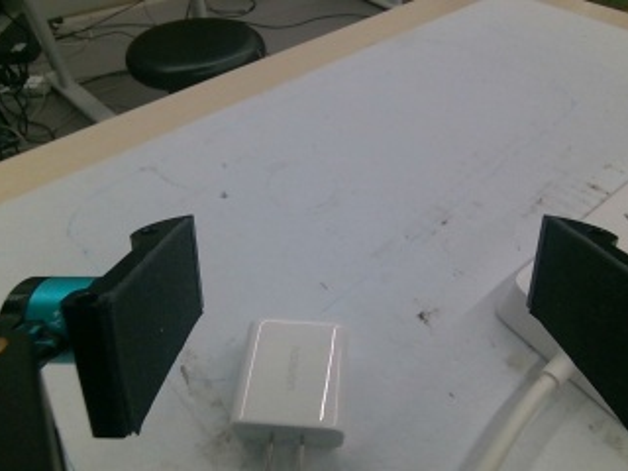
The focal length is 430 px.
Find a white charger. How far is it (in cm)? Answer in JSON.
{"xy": [289, 405], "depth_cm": 17.3}
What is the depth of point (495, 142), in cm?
34.3
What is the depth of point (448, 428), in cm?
19.5
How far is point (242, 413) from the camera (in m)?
0.17
